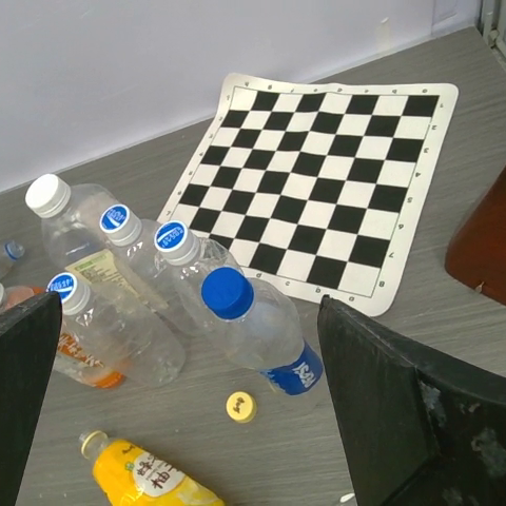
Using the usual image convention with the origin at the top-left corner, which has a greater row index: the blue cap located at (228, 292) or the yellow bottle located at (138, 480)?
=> The yellow bottle.
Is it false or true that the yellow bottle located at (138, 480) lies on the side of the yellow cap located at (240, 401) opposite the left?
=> False.
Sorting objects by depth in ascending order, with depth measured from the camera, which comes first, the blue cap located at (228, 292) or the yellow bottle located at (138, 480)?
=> The blue cap.
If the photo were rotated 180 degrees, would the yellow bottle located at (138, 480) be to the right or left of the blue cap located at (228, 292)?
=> Right.
